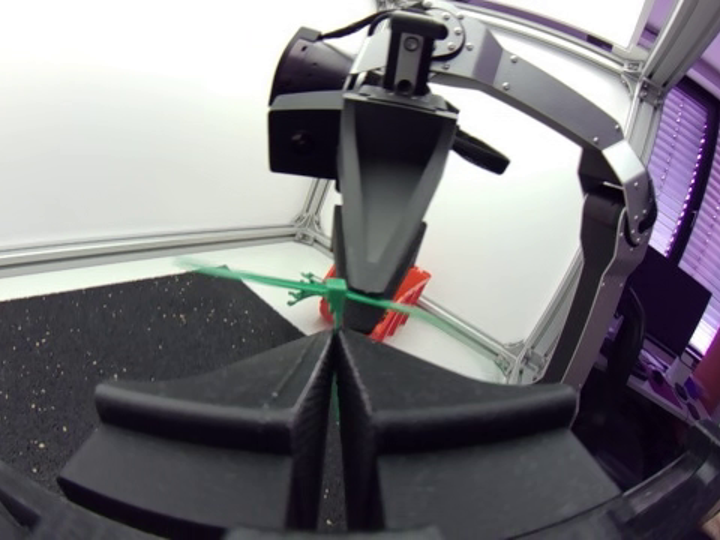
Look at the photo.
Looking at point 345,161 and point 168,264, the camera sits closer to point 345,161.
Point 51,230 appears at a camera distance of 0.407 m.
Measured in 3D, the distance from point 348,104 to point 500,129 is 0.719 m.
